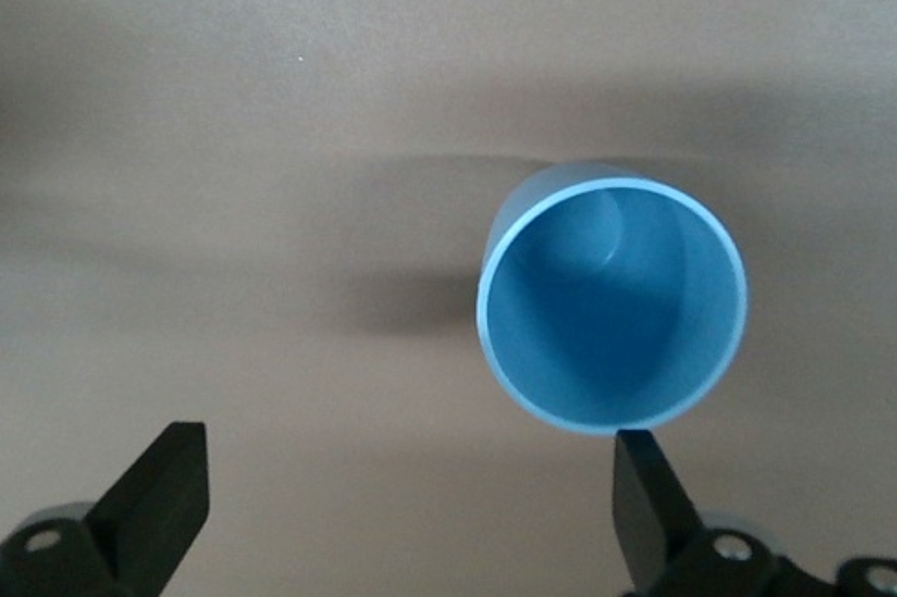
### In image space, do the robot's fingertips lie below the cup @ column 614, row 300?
Yes.

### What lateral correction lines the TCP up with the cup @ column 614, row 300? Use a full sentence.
The lateral offset of the cup @ column 614, row 300 from the gripper fingertips is 7.5 cm to the right.

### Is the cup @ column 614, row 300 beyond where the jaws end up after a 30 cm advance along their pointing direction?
No.

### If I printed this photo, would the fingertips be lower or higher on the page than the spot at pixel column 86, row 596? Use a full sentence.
In the photo, the fingertips appear higher than the spot at pixel column 86, row 596.

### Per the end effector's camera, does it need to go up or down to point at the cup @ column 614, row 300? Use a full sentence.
The gripper, to aim squarely at the cup @ column 614, row 300, must move in the image up.

